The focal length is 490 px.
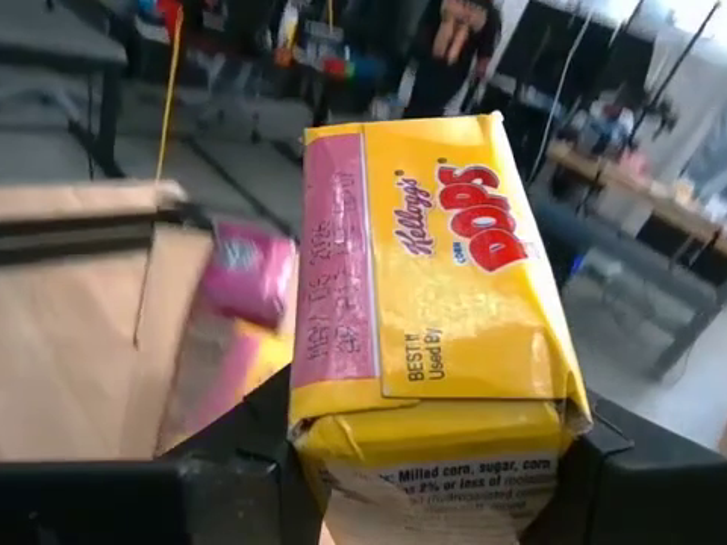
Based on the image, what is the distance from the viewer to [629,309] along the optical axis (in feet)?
10.28

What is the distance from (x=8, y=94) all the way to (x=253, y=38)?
1630 millimetres

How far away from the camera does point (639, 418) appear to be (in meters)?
0.07

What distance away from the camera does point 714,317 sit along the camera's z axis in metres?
2.63

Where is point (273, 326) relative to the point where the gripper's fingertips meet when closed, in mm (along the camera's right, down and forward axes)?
(-51, 5, 107)

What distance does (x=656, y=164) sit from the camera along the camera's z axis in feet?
10.61

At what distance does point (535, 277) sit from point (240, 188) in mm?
3035

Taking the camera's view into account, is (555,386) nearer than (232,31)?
Yes

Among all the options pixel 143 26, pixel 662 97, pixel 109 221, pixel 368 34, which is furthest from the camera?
pixel 368 34

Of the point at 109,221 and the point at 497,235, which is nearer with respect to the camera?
the point at 497,235

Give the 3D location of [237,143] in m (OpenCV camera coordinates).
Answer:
(-0.913, -0.937, 3.555)

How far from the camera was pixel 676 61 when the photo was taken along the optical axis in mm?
3064

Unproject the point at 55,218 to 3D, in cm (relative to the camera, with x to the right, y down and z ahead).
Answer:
(-41.1, -7.2, 65.2)

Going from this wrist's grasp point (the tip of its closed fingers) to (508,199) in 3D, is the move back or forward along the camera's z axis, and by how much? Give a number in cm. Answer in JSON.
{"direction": "back", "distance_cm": 2.1}

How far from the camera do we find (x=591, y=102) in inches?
130.13

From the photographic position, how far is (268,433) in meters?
0.06

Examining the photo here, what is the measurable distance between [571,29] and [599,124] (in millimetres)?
660

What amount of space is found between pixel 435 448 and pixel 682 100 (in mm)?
3815

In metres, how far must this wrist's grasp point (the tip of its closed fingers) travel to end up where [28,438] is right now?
0.43

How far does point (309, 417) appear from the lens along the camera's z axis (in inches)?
2.70

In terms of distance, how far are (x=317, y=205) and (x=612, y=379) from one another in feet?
9.51

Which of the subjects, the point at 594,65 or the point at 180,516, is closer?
the point at 180,516

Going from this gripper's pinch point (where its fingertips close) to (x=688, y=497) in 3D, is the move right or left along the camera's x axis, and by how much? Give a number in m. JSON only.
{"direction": "right", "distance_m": 0.019}

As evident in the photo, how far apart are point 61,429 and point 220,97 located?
12.447ft

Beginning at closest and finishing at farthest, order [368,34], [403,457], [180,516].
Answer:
[180,516], [403,457], [368,34]

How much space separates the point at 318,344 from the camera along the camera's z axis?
7.3 centimetres

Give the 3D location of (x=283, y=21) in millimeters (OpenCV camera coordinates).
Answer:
(-393, -1242, 2424)
